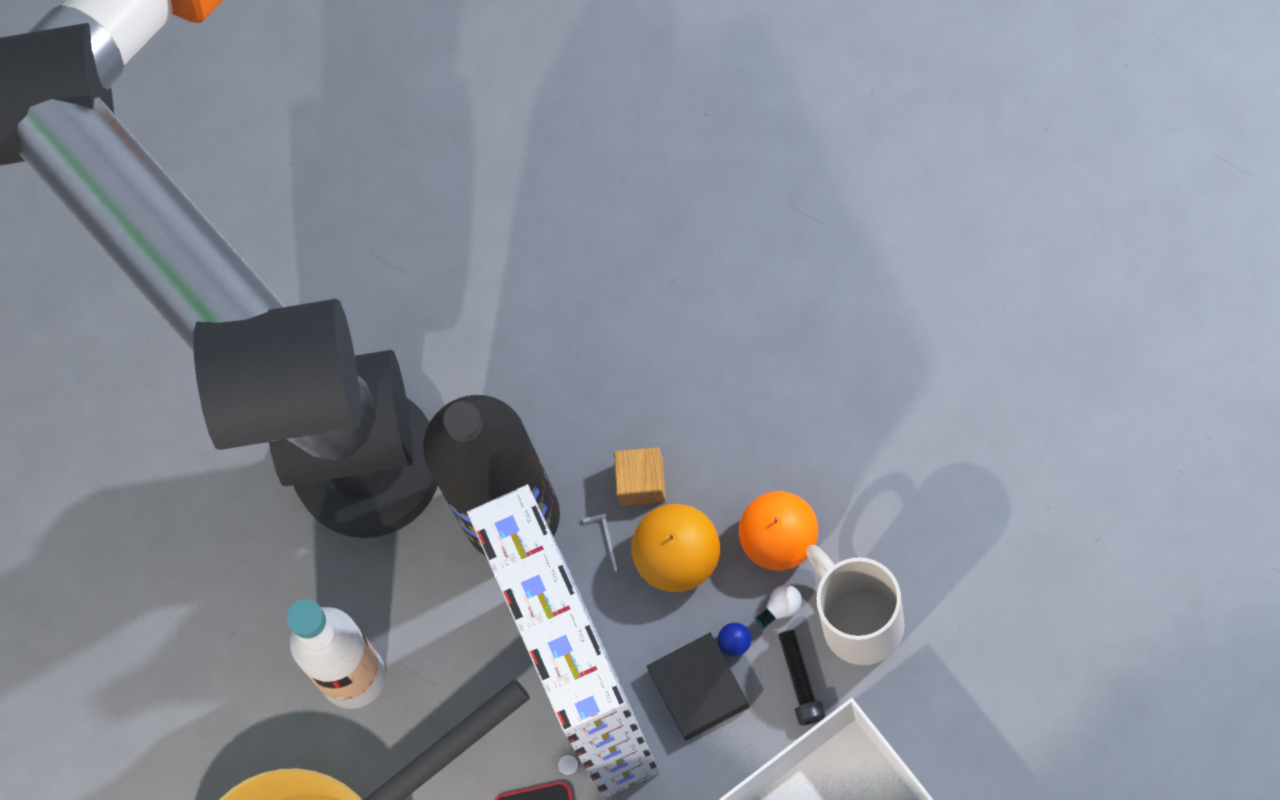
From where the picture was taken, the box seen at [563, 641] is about 3.03 m away.
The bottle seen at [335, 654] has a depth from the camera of 3.19 m.
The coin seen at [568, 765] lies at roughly 3.31 m from the camera.
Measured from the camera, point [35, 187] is 3.51 m away.
